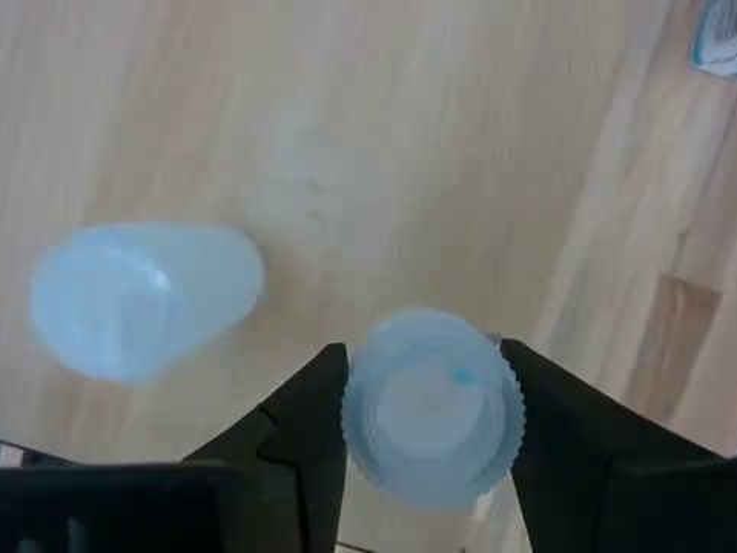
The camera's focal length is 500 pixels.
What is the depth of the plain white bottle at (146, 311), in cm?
10.4
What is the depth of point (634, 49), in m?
0.280
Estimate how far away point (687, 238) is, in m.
0.290
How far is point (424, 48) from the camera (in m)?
0.145
